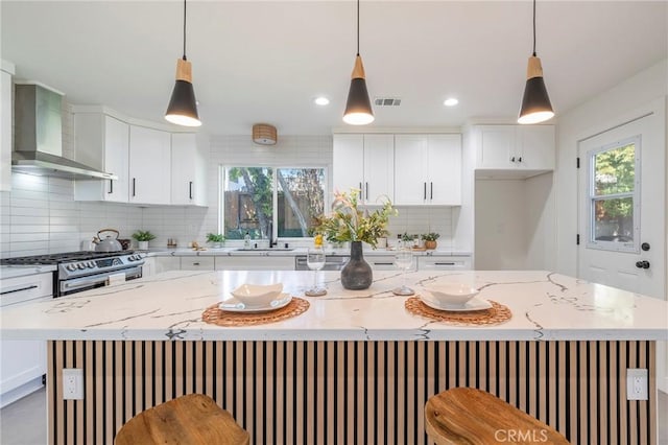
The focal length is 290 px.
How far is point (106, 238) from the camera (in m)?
3.10
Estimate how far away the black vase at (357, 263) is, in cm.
154.0
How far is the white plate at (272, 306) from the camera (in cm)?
119.3
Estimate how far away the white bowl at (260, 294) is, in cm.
118.3
